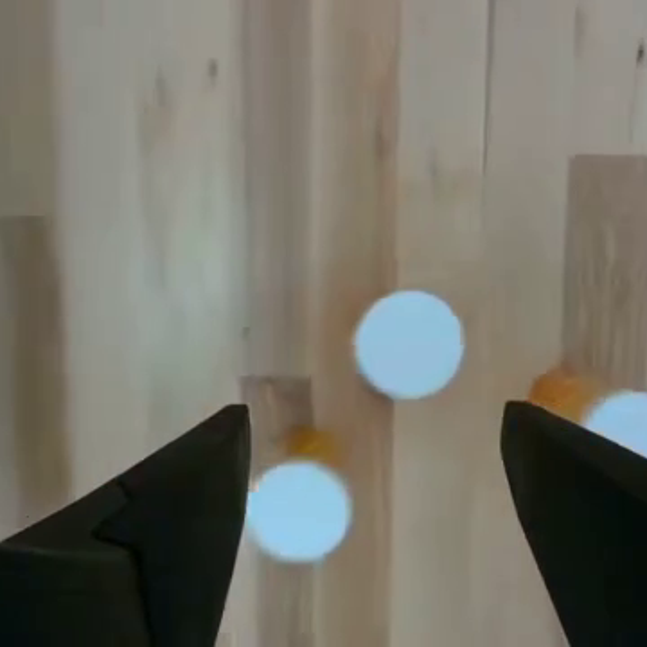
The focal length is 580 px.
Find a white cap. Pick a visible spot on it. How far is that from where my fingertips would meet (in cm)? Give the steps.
Where the fingertips would meet: at (376, 431), depth ≈ 11.0 cm
White cap: at (410, 331), depth ≈ 23.6 cm
Ahead = object depth − fingertip depth = 23.6 − 11.0 = 12.6 cm
Right of the fingertips ≈ 2.6 cm
Down from the fingertips ≈ -1.8 cm
Distance = √(ahead² + right² + down²) = √(12.6² + 2.6² + (-1.8)²) = 13.0 cm
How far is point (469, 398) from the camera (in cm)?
30.6
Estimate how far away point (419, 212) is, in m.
0.30
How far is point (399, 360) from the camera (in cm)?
23.7
